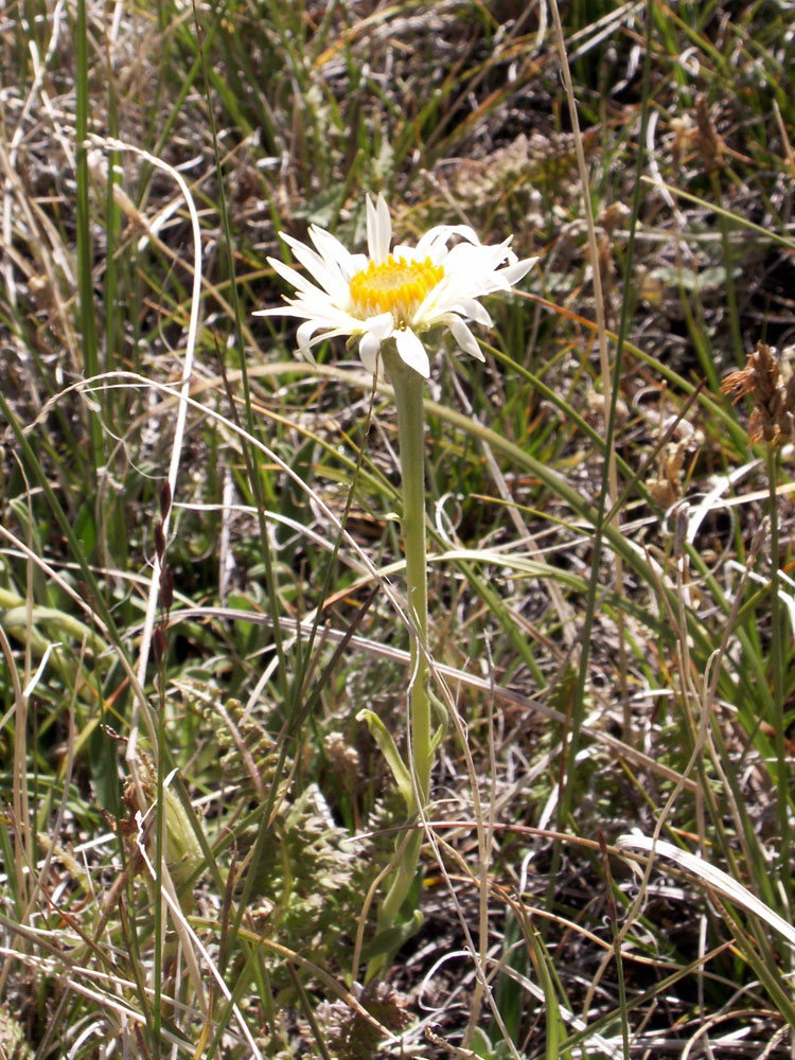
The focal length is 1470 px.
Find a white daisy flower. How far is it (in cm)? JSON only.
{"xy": [394, 288], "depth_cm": 20.1}
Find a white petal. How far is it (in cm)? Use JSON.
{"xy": [378, 229], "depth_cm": 21.7}
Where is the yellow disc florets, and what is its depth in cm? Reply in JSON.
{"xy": [393, 287], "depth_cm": 20.1}
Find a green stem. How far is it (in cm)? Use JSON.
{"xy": [420, 645], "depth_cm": 19.6}
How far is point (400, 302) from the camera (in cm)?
20.0
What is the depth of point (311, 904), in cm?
23.2
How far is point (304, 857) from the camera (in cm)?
23.5
